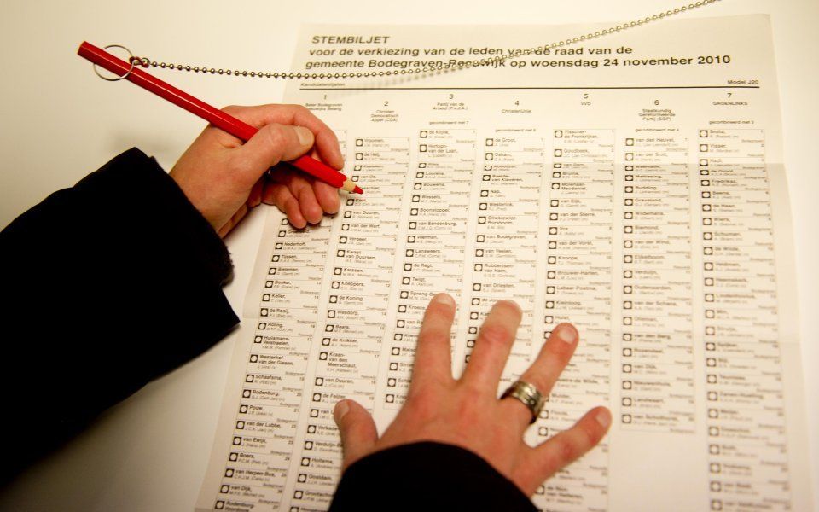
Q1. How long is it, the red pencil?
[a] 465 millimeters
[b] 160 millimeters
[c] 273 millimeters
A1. [b]

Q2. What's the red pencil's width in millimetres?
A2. 7 millimeters

